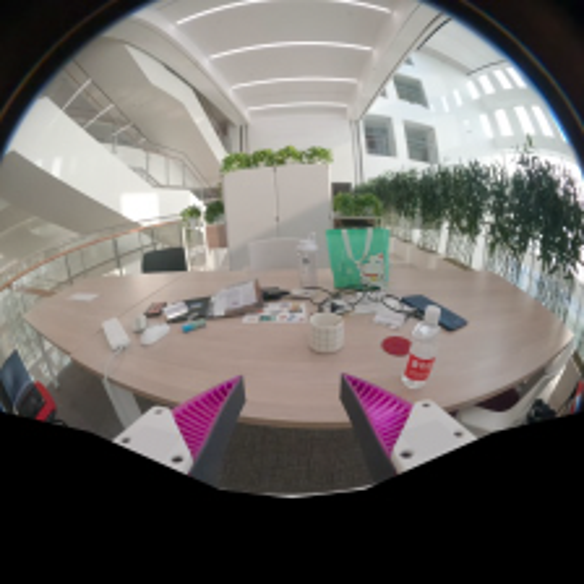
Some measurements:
In terms of distance to the camera, which is greater: the green plant near column 215, row 215 or the white cup near column 327, row 329? Answer in JSON.
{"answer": "green plant"}
Across, is the teal bag bigger than 0.1 m? Answer in JSON.
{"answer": true}
Identify whichever of the teal bag and the red round lid lies farther from the camera. Answer in JSON.
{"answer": "teal bag"}
distance from camera to the red label? [m] Answer in JSON.
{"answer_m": 0.377}
